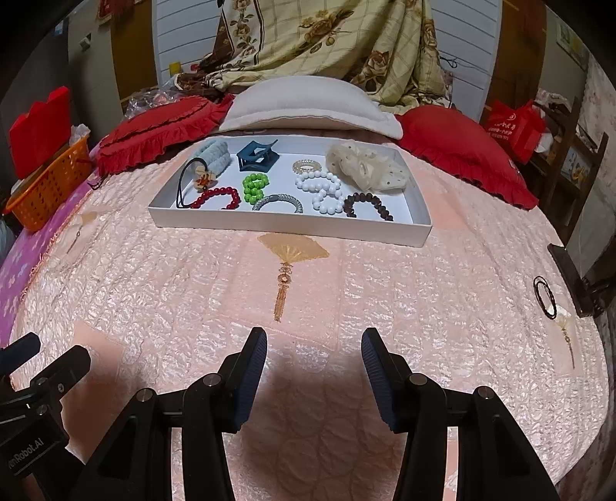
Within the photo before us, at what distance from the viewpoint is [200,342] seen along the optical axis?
6.93 inches

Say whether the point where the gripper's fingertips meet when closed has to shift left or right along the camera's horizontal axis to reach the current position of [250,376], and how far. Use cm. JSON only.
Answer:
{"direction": "left", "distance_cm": 2.5}

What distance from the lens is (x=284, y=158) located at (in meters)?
0.360

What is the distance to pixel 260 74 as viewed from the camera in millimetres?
660

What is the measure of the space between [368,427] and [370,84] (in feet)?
3.625

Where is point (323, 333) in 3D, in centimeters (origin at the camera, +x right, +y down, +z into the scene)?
(1.1, 4.8, 18.7)

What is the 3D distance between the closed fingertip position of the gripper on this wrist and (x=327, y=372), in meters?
0.055

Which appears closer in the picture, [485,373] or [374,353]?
[374,353]

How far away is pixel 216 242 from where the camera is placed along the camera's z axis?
242mm

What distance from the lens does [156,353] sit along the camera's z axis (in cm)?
16.5

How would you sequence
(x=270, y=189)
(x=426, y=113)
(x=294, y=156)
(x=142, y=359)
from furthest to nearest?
(x=426, y=113)
(x=294, y=156)
(x=270, y=189)
(x=142, y=359)

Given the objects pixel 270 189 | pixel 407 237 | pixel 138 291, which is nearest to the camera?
pixel 138 291

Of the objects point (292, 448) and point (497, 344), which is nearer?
point (292, 448)

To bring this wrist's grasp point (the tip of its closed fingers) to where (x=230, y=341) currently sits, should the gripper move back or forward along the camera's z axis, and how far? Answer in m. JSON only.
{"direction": "forward", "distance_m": 0.049}

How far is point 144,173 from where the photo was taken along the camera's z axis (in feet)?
1.155

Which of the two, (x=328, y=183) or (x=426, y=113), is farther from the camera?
(x=426, y=113)

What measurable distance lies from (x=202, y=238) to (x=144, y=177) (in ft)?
0.847

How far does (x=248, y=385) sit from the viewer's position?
0.082 metres

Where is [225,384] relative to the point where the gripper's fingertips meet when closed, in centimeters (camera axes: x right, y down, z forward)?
(-3.1, 0.3, -5.4)

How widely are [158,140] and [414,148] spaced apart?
0.520 m

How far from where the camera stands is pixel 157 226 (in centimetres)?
25.9

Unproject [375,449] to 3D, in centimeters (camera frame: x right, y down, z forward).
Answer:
(4.6, 12.4, 13.0)

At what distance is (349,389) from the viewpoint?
159mm

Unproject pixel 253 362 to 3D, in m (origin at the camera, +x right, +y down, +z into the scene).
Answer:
(-0.024, 0.037, 0.094)

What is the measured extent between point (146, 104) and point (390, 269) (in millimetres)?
1100

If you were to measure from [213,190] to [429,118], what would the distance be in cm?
49.4

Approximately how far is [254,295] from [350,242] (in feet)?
0.376
